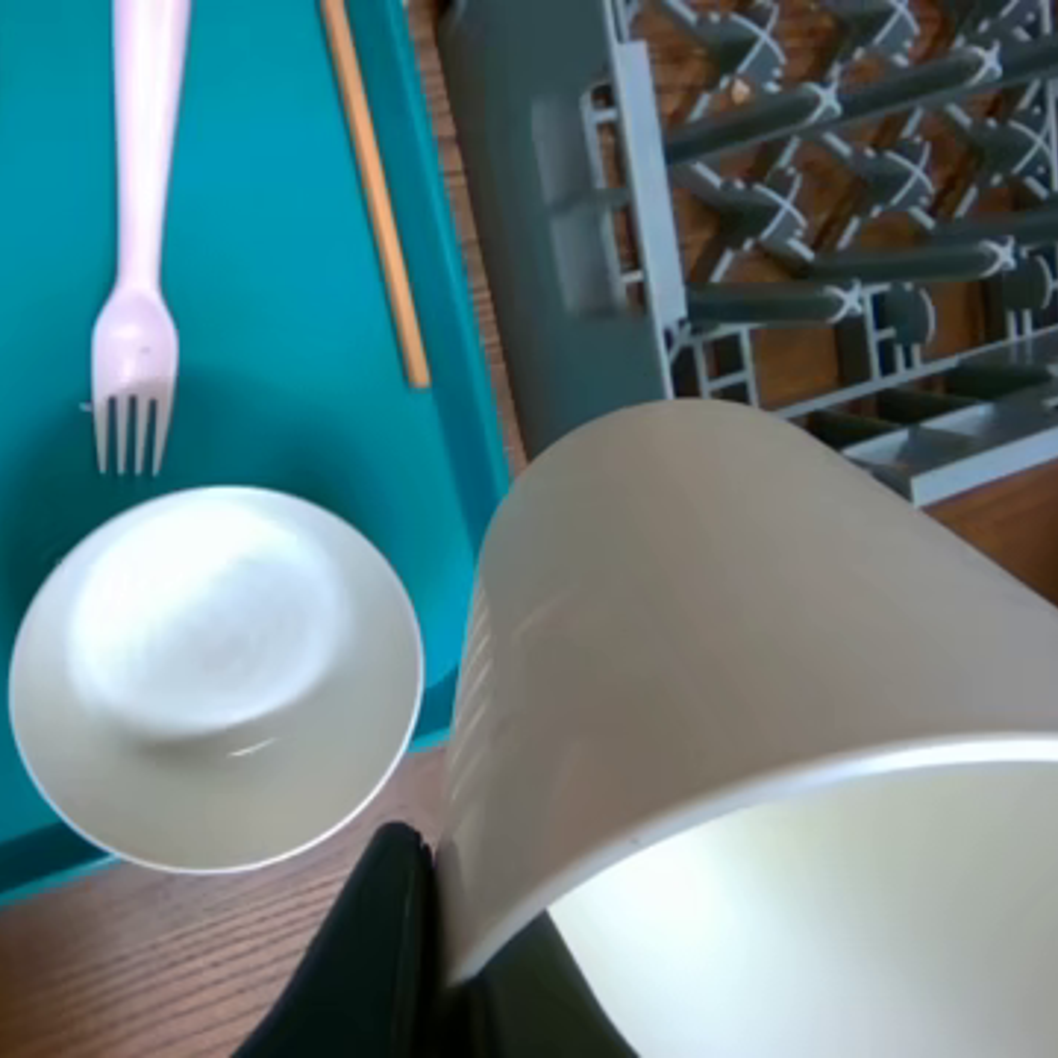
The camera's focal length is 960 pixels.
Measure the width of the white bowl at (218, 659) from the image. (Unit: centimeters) ~11.7 centimeters
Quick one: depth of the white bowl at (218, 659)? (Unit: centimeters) ~30.0 centimeters
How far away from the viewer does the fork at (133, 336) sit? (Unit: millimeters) ~288 millimeters
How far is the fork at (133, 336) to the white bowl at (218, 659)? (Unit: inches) ~4.0 inches
